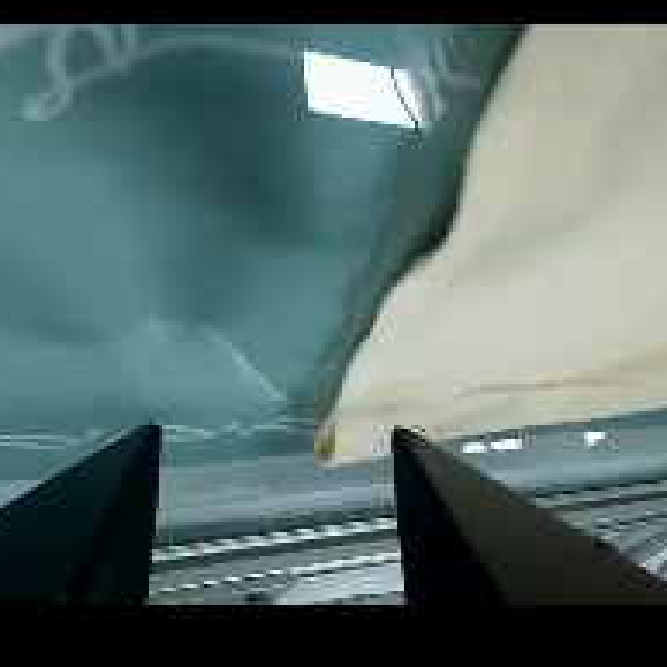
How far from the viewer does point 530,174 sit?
6.88 inches

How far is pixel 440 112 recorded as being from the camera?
152 millimetres

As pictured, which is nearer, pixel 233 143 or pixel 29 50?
pixel 29 50

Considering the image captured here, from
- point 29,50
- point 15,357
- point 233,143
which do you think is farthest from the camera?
point 15,357

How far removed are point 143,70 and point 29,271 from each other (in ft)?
0.162

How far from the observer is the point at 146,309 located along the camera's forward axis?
0.573 feet

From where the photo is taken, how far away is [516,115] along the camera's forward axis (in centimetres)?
15.8

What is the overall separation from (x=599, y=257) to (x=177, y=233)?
112 millimetres

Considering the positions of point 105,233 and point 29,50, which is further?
point 105,233

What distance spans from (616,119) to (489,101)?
0.103 feet

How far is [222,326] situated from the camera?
189 millimetres

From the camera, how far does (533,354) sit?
0.829 feet

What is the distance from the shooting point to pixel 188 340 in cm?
18.9

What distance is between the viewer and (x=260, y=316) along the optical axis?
0.190 meters

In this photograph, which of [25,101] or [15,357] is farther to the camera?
[15,357]

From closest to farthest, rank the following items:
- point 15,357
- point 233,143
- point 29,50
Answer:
point 29,50 < point 233,143 < point 15,357

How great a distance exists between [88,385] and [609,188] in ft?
0.417

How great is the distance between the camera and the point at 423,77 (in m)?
0.144

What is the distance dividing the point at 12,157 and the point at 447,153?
80mm

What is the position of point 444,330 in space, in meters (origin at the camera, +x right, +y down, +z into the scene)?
(0.029, -0.001, 0.222)

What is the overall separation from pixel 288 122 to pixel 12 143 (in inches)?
1.80

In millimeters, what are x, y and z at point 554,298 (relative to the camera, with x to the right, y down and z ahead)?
(59, -9, 226)

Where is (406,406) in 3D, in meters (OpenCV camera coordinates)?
(0.022, 0.022, 0.256)
